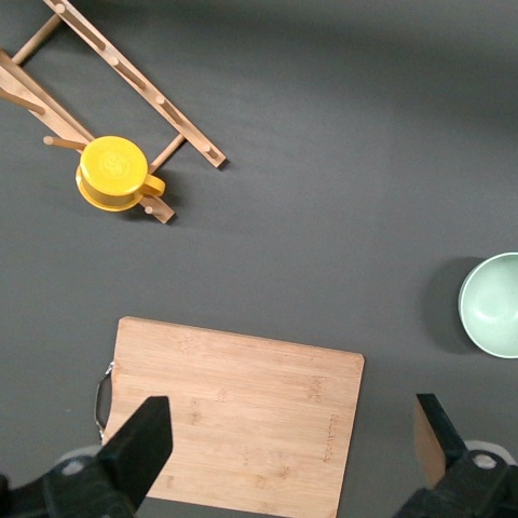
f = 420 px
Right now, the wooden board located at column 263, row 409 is seventeen inches from the gripper tips.
